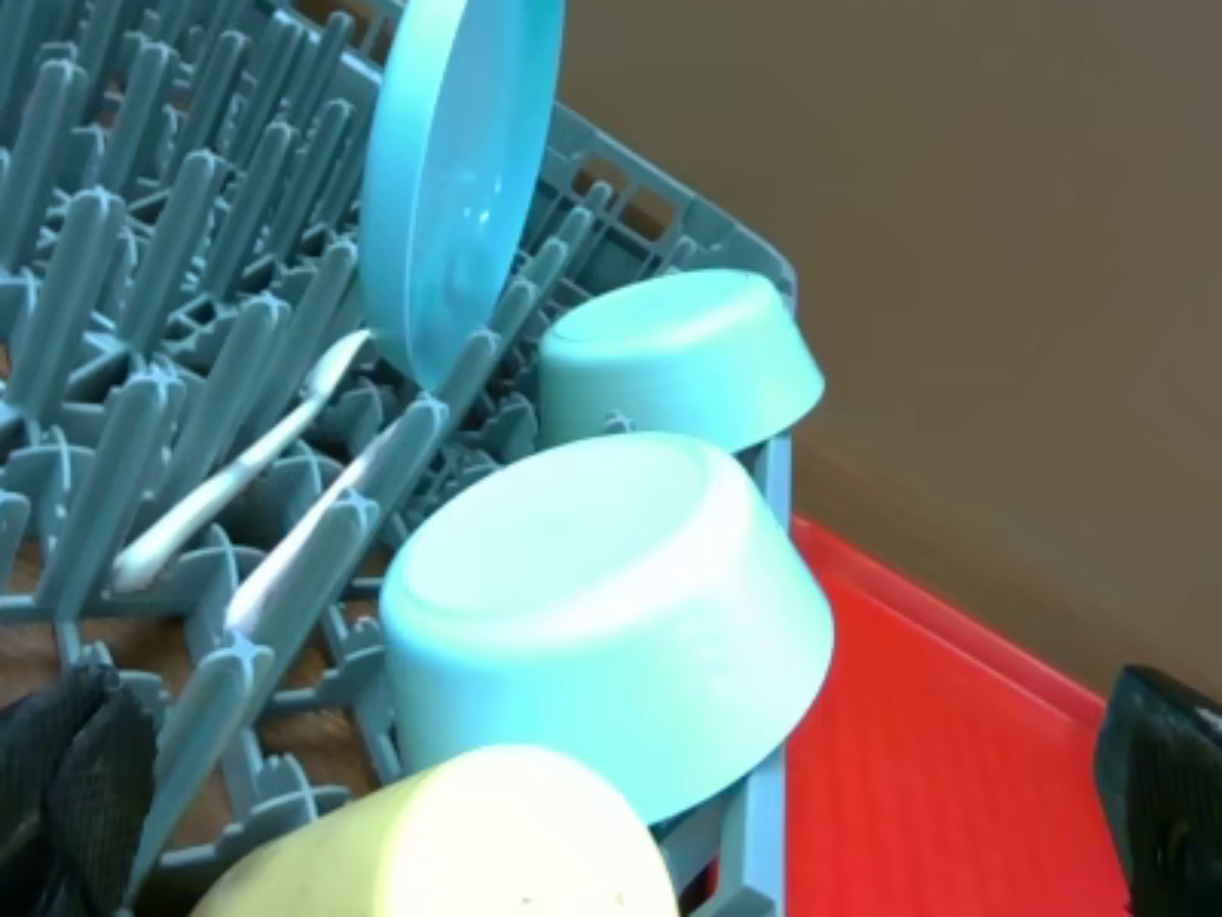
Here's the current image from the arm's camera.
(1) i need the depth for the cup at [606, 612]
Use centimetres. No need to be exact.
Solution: 21 centimetres
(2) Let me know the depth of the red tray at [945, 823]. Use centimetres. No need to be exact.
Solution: 40 centimetres
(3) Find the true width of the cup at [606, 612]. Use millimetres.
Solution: 104 millimetres
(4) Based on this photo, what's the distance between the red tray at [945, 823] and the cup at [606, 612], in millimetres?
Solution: 262 millimetres
